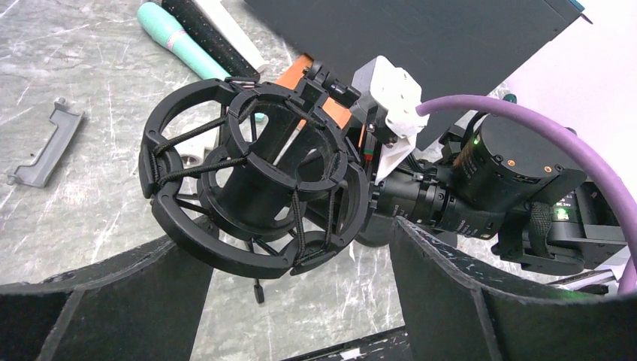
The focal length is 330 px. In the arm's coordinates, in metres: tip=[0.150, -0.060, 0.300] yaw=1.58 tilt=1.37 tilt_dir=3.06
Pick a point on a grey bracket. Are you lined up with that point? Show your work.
Grey bracket: pixel (31, 174)
Where the gripper would land if lowered vertically: (213, 296)
Offset right in the image: about -0.217 m
Offset up in the image: about 0.115 m
Image right, in the arm's axes = (cos(yaw), sin(yaw)) = (cos(1.58), sin(1.58)) = (-0.009, 1.000)
Image up, in the arm's axes = (-sin(yaw), cos(yaw)) = (-1.000, -0.009)
Move = offset right * image right + offset up * image up = -0.217 * (-0.009, 1.000) + 0.115 * (-1.000, -0.009) = (-0.113, -0.218) m
New position = tip + move = (0.150, -0.060) + (-0.113, -0.218) = (0.037, -0.278) m
Length of the move = sqrt((-0.113)^2 + (-0.218)^2) = 0.246 m
Lined up (within 0.02 m)? 0.246 >= 0.02, so no
